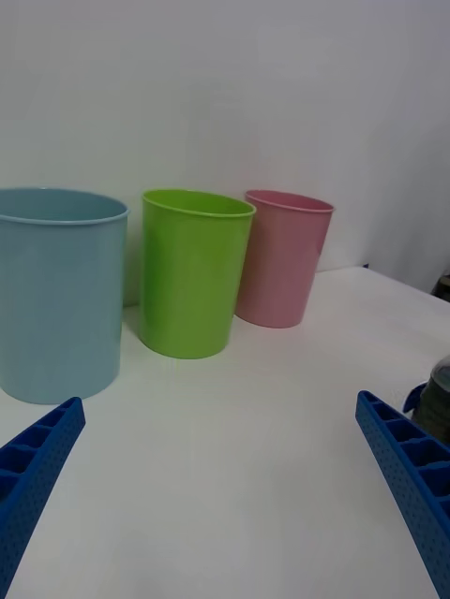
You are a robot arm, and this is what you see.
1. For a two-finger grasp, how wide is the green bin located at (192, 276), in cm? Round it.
14 cm
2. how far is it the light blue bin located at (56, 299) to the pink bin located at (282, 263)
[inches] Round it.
14 in
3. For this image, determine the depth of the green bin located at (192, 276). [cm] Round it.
47 cm
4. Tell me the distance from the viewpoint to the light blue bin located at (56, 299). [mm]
363 mm
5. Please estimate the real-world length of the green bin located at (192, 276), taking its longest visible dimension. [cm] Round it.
26 cm
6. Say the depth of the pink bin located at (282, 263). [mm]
590 mm
